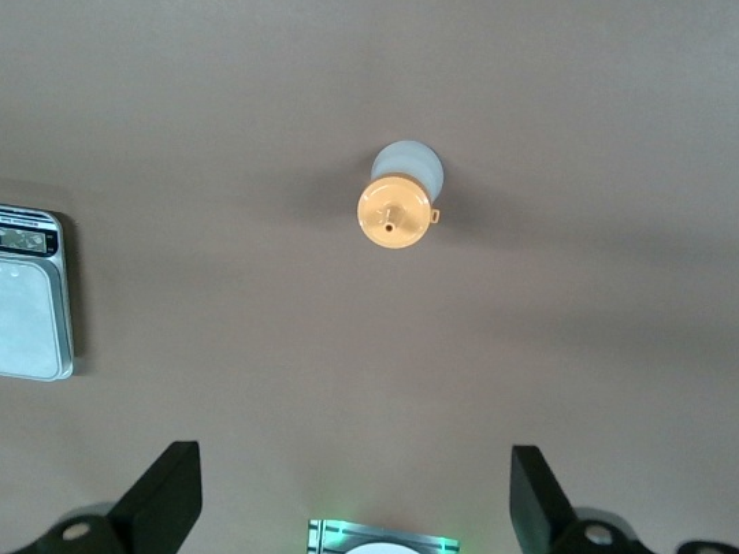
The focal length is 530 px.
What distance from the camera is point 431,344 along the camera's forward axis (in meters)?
0.586

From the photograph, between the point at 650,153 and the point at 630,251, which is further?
the point at 630,251

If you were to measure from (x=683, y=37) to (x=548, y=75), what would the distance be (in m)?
0.120

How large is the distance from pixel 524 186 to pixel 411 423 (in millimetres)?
303

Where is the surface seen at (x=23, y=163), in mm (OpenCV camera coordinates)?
(-365, -121, 571)

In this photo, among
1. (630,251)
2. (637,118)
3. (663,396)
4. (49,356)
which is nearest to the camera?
(637,118)

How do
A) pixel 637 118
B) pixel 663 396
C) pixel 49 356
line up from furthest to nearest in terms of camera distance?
pixel 49 356, pixel 663 396, pixel 637 118

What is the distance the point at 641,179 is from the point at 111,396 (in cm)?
64.8

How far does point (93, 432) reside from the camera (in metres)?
0.688

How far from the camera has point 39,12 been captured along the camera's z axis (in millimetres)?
514

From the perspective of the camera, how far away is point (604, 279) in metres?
0.535

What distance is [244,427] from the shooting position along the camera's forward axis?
65.7 centimetres

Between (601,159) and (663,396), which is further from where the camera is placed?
(663,396)

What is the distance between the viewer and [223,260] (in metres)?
0.582

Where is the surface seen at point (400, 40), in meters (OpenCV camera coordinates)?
(0.028, -0.218, 0.479)

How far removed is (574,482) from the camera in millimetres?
627

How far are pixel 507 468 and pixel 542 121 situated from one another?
40.3 centimetres

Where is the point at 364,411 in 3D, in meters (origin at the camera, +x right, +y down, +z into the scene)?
(-0.005, 0.157, 0.627)

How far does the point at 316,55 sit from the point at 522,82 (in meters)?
0.193

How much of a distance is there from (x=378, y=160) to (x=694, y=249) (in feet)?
1.076

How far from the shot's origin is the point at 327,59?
49.4cm

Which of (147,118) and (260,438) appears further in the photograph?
(260,438)

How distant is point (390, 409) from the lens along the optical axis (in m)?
0.622
